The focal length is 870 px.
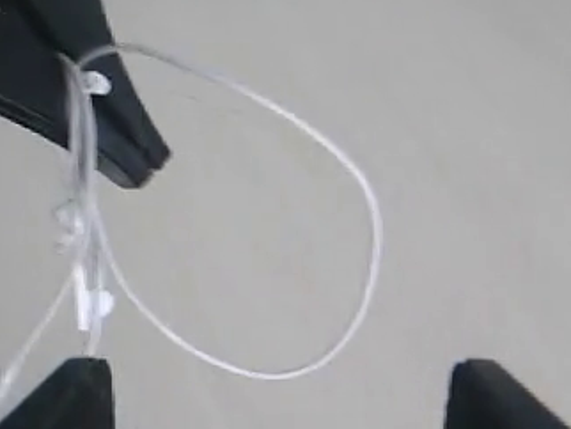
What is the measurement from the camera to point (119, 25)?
747mm

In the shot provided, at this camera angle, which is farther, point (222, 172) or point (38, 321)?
point (222, 172)

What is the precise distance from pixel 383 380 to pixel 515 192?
0.19m

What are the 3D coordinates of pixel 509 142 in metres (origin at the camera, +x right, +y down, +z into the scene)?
(0.172, -0.055, 0.672)

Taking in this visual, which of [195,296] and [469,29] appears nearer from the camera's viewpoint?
[195,296]

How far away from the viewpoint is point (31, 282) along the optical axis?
576 mm

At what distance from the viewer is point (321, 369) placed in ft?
1.77

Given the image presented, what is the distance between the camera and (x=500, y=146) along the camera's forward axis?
0.67m

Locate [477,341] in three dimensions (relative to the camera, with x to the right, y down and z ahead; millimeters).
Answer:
(121, 80, 558)

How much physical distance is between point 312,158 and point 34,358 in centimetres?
24.5

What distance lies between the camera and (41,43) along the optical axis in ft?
0.92

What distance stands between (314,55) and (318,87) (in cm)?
3.9

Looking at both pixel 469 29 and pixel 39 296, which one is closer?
pixel 39 296

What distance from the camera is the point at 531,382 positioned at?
54.0 cm

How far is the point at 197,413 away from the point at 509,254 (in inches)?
9.41

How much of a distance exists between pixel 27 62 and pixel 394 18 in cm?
53.4

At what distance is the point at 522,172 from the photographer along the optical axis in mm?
652

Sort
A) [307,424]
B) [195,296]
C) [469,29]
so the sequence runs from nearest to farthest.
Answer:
[307,424] → [195,296] → [469,29]

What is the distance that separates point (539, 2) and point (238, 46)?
0.28 meters

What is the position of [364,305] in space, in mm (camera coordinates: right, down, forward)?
(51, 59, 572)

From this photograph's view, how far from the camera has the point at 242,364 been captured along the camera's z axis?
54.1cm

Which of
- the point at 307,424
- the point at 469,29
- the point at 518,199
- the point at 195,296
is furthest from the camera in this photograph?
the point at 469,29

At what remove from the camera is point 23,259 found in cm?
58.7
